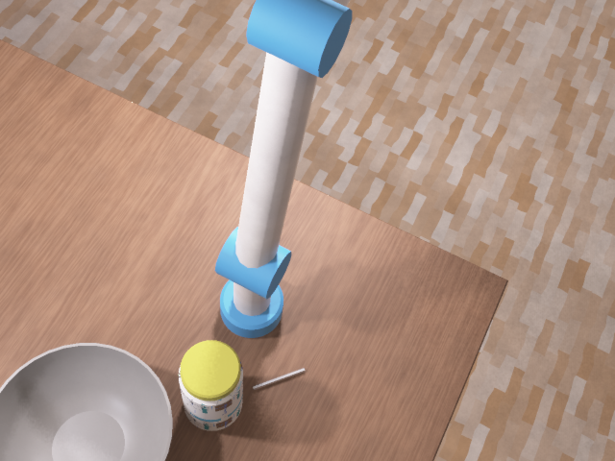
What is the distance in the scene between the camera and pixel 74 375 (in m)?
0.905

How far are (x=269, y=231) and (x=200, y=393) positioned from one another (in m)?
0.174

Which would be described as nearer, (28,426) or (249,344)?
(28,426)

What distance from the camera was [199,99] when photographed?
6.881 ft

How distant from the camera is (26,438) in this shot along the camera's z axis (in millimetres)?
882

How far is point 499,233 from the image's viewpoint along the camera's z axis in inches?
77.99

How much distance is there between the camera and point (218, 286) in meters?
1.000

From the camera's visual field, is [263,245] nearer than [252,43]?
No

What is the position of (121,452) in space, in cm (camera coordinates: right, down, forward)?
(-20.2, 24.2, 89.5)

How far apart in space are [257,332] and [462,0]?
1671 mm

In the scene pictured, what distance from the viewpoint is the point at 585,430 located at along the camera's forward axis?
1.763 m

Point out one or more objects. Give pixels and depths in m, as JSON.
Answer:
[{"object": "jar", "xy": [211, 385], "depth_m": 0.812}]

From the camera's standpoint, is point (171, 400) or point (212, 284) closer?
point (171, 400)

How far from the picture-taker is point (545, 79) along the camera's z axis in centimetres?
222.5

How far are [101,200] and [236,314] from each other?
24.4cm

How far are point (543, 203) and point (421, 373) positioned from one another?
1186 mm

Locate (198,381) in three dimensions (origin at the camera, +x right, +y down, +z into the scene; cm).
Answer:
(-10.8, 15.0, 81.3)

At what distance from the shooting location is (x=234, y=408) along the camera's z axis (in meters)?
0.875
